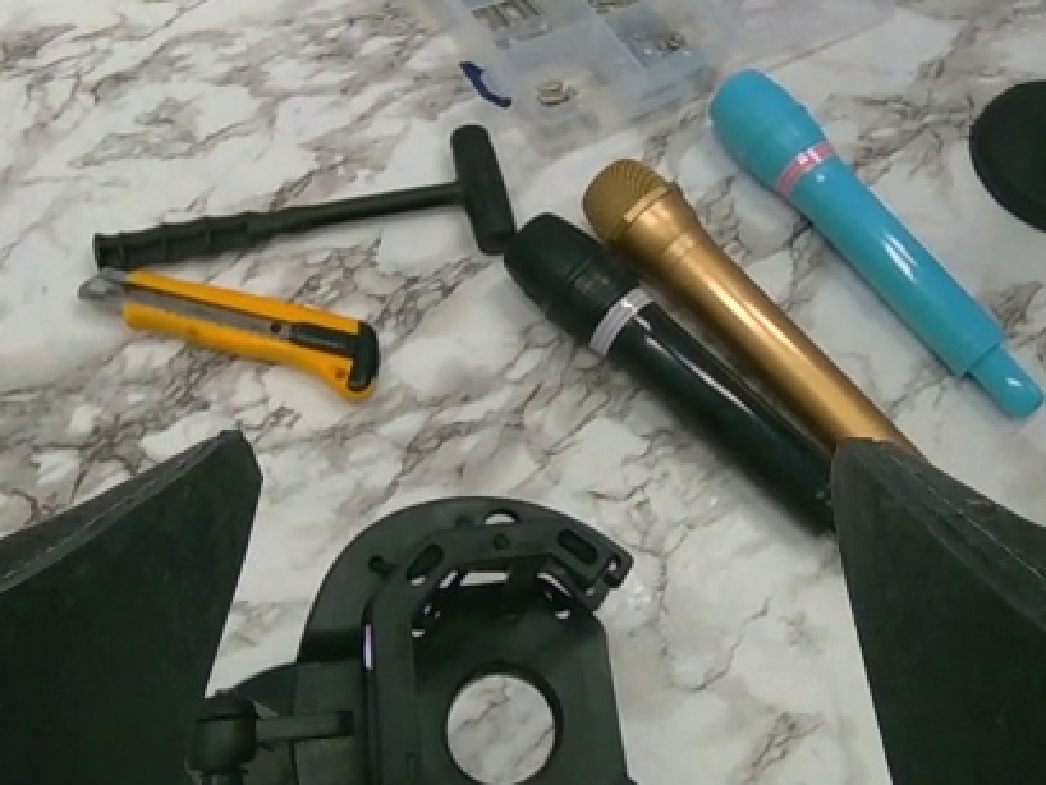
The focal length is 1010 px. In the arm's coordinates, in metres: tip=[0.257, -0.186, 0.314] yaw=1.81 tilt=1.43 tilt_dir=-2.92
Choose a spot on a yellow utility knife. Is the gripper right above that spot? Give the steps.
Yellow utility knife: pixel (338, 349)
Spot straight below the gripper: (487, 777)
Gap right in the image ≈ -0.079 m
Gap up in the image ≈ 0.180 m
Image right, in the arm's axes = (cos(yaw), sin(yaw)) = (cos(1.81), sin(1.81)) = (-0.237, 0.972)
Image up, in the arm's axes = (-sin(yaw), cos(yaw)) = (-0.972, -0.237)
Move = gap right * image right + gap up * image up = -0.079 * (-0.237, 0.972) + 0.180 * (-0.972, -0.237) = (-0.156, -0.119) m
Target = tip + move = (0.257, -0.186) + (-0.156, -0.119) = (0.101, -0.305) m
Length of the move = sqrt((-0.156)^2 + (-0.119)^2) = 0.196 m
Lined up (within 0.02 m)? 0.196 >= 0.02, so no
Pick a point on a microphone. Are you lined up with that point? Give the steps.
Microphone: pixel (776, 139)
Spot straight below the gripper: (487, 777)
Gap right in the image ≈ 0.136 m
Gap up in the image ≈ 0.314 m
Image right, in the arm's axes = (cos(yaw), sin(yaw)) = (cos(1.81), sin(1.81)) = (-0.237, 0.972)
Image up, in the arm's axes = (-sin(yaw), cos(yaw)) = (-0.972, -0.237)
Move = gap right * image right + gap up * image up = 0.136 * (-0.237, 0.972) + 0.314 * (-0.972, -0.237) = (-0.337, 0.058) m
Target = tip + move = (0.257, -0.186) + (-0.337, 0.058) = (-0.080, -0.128) m
Length of the move = sqrt((-0.337)^2 + 0.058^2) = 0.342 m
Lined up (within 0.02 m)? 0.342 >= 0.02, so no
